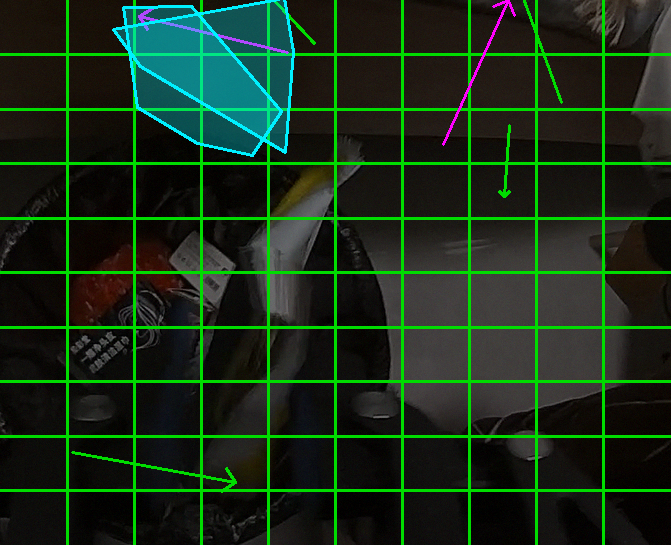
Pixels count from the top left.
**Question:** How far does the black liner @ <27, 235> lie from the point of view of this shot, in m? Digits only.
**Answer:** 0.276

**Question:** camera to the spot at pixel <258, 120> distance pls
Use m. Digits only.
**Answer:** 0.323

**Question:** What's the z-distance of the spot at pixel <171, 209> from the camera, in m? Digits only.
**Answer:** 0.381

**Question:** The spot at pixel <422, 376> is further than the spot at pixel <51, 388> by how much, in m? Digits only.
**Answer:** 0.317

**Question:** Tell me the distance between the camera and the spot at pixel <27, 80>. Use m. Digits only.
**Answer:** 0.210

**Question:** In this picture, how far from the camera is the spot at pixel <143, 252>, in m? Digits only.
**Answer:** 0.423

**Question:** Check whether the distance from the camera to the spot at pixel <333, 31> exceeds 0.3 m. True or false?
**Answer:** false

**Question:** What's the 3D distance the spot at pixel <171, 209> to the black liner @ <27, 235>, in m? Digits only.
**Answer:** 0.127

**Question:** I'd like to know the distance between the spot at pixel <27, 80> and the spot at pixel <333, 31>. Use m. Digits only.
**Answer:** 0.160

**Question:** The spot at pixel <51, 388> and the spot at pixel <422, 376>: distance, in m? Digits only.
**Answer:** 0.464

